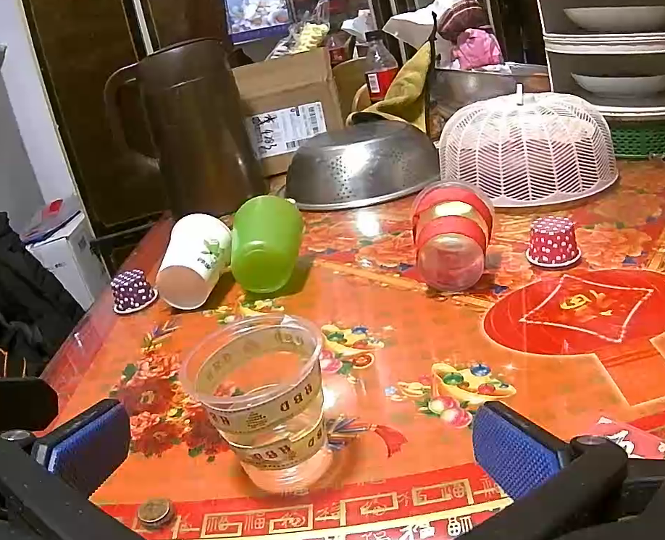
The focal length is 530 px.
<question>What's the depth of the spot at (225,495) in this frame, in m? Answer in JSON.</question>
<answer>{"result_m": 0.282}</answer>
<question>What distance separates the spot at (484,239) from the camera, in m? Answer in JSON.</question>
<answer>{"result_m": 0.414}</answer>
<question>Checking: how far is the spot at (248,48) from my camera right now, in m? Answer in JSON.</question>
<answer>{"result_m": 1.186}</answer>
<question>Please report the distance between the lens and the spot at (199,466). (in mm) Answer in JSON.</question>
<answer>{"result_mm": 307}</answer>
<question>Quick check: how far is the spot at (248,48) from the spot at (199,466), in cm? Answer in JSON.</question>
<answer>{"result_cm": 109.4}</answer>
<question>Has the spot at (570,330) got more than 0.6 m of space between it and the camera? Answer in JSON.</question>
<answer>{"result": false}</answer>
